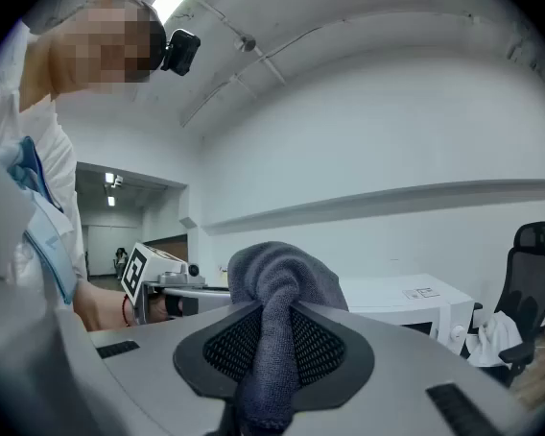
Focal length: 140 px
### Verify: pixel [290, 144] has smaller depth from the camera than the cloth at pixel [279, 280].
No

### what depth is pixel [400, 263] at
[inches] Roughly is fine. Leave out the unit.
33

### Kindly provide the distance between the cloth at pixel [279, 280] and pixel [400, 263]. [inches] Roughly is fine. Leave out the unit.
48

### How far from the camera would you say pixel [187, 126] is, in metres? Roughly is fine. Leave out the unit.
2.15

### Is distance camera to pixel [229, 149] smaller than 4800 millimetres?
Yes

